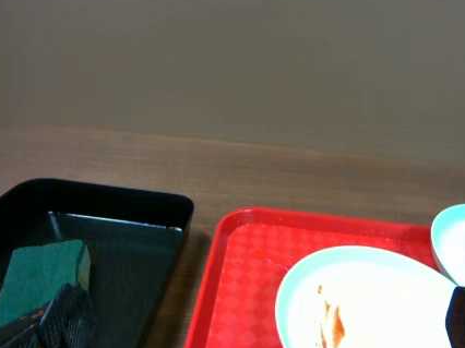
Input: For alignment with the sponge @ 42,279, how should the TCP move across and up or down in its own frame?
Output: 17.7 centimeters left, 11.4 centimeters down
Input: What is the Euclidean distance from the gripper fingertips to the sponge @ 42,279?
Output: 25.2 centimeters
